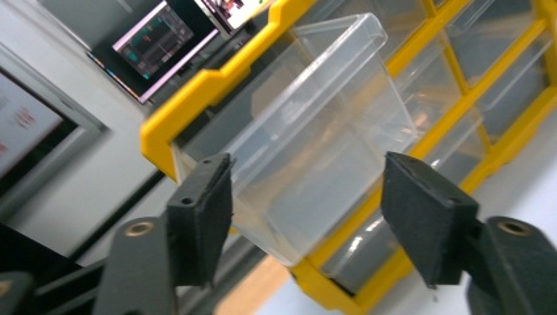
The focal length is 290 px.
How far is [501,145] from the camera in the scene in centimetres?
34.0

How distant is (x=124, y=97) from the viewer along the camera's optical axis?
4.430ft

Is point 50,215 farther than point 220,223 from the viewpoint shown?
Yes

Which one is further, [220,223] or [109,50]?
[109,50]

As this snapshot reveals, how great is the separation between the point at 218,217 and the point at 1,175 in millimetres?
1386

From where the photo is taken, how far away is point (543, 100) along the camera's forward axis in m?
0.345

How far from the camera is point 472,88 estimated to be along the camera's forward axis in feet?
0.979

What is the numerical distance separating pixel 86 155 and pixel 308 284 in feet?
3.864

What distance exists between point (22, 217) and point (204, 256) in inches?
55.91

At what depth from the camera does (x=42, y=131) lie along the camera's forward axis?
106.2cm

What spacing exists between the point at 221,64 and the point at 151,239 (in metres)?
0.207

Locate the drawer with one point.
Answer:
(315, 124)

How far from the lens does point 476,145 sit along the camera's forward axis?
33.0cm

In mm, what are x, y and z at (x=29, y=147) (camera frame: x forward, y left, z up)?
(1057, 933, 37)

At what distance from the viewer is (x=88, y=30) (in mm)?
1547

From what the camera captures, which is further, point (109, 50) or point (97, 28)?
point (97, 28)

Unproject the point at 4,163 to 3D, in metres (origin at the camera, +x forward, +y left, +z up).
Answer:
(1.036, 1.004, -0.021)

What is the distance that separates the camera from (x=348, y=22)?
0.467 ft
